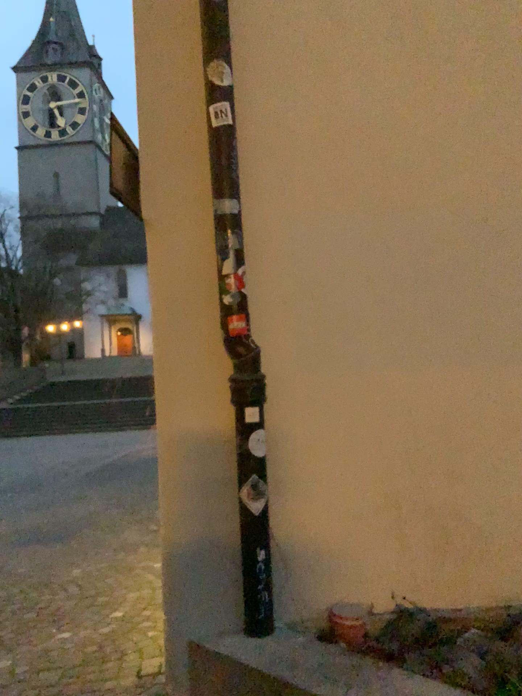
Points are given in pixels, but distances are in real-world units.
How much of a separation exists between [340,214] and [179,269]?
23.8 inches

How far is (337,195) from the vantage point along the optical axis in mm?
2080

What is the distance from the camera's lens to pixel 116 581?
4469 mm

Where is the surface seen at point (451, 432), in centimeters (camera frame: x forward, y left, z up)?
(207, -68, -33)

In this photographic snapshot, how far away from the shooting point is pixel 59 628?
373 cm

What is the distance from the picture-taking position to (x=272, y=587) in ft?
6.63

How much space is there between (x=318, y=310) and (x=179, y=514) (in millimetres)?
862

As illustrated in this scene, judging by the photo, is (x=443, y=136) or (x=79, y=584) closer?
(x=443, y=136)

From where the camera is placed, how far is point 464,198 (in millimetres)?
2094

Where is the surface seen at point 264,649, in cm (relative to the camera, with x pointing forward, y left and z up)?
(185, -1, -99)

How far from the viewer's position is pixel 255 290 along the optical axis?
206 centimetres

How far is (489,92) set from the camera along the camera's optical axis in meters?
2.10

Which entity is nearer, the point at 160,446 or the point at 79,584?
the point at 160,446

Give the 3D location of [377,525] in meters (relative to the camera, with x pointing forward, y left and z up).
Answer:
(2.06, -0.42, -0.65)

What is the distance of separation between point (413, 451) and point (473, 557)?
430 mm

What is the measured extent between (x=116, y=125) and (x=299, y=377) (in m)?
1.11

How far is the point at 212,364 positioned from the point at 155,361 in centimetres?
22

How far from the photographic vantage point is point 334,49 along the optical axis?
2.09 m

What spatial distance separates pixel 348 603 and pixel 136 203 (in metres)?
1.60

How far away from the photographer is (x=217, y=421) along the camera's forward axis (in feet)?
6.68

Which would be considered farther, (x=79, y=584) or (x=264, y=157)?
(x=79, y=584)
